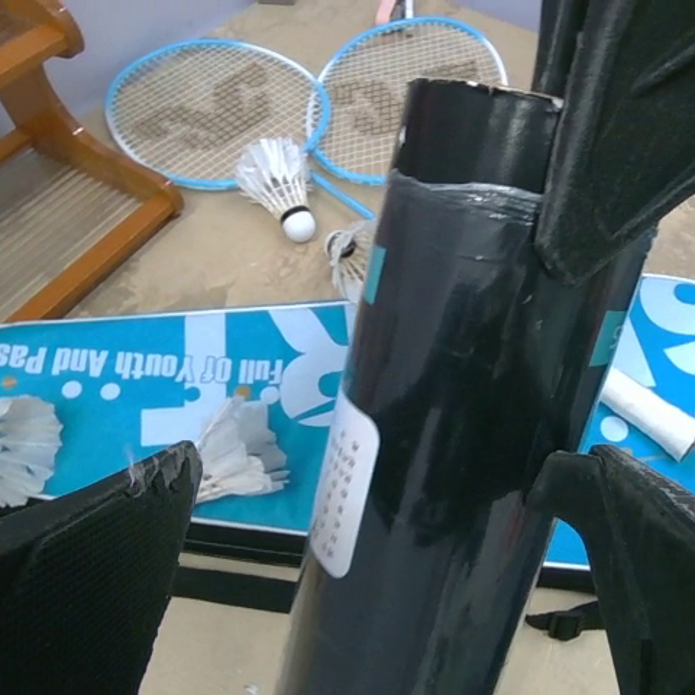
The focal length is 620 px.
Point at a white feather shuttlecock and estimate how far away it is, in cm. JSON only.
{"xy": [236, 445], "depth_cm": 36.6}
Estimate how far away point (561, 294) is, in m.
0.13
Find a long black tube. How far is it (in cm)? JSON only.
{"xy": [484, 340], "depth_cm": 12.8}
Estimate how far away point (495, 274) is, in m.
0.12
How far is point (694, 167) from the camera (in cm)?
12.1
